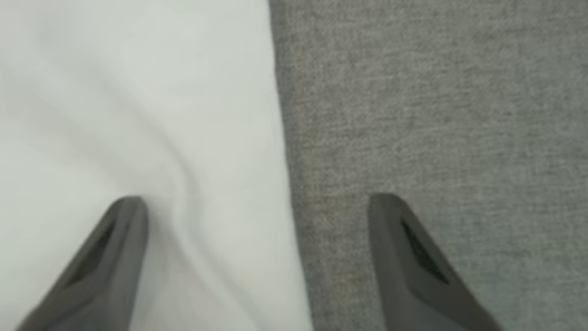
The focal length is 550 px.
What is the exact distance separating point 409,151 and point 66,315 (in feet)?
0.268

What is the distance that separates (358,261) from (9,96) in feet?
0.278

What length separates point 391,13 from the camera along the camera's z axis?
0.431 feet

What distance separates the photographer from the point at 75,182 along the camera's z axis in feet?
0.376

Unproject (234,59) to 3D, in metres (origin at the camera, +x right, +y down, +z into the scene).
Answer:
(-0.013, -0.022, 0.114)

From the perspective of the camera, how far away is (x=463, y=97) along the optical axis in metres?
0.129

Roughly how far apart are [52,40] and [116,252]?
52 mm

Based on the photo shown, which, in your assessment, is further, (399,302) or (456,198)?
(456,198)

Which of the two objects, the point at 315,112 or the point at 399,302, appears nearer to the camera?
the point at 399,302

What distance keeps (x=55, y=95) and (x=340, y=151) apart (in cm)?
6.4

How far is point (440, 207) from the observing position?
0.126m

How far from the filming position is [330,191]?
0.126 meters

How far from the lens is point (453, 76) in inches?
5.10

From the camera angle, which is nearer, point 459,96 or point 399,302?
point 399,302

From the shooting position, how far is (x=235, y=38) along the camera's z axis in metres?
0.115

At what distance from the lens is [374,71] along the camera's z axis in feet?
0.424

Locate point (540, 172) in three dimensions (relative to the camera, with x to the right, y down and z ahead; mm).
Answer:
(54, 2, 127)

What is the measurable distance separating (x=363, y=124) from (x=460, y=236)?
0.106 feet

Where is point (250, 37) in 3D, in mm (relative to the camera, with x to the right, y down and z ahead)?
(-9, -27, 115)

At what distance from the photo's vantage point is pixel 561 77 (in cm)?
13.0
